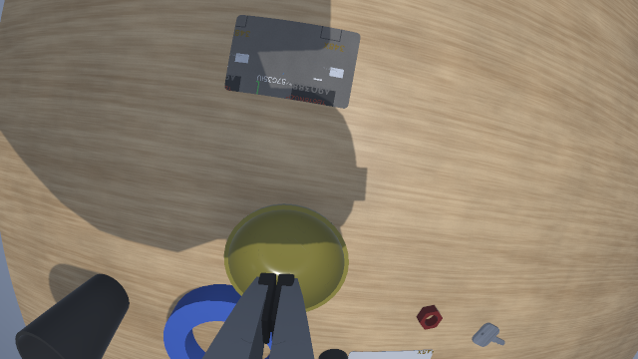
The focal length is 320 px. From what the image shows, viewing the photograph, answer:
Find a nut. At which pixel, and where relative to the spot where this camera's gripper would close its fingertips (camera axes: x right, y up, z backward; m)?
[431, 320], offset (0.119, -0.082, -0.125)

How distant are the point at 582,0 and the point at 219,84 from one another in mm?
334

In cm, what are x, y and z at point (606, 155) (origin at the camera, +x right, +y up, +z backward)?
(29.3, 2.5, -23.5)

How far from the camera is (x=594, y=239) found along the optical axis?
257mm

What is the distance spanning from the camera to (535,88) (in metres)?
0.217

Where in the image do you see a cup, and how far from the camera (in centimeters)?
(76, 323), 17.0 centimeters

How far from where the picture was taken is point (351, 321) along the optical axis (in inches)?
10.17

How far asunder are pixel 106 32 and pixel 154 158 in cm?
10.9

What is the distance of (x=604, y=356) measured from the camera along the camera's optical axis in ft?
1.051

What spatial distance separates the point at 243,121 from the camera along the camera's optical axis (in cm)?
21.5

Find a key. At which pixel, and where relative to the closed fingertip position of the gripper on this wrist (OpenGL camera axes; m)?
(487, 336), offset (0.191, -0.114, -0.137)

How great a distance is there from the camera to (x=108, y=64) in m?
0.198

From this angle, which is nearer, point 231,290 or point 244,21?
point 244,21

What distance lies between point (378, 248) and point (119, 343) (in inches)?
10.96

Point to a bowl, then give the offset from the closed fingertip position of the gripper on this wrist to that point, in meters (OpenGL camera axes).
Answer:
(288, 251), offset (-0.005, -0.008, -0.101)

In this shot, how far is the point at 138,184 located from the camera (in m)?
0.221

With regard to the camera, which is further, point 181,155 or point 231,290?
point 231,290

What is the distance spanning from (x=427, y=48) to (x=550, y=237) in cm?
21.3

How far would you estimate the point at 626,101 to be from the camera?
222mm

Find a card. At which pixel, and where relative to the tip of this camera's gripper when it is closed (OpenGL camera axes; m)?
(293, 61), offset (0.000, 0.125, -0.072)

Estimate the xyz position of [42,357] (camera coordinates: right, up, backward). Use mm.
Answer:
(-219, -141, -159)

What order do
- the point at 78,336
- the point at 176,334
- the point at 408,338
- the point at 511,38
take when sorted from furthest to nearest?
1. the point at 408,338
2. the point at 176,334
3. the point at 511,38
4. the point at 78,336
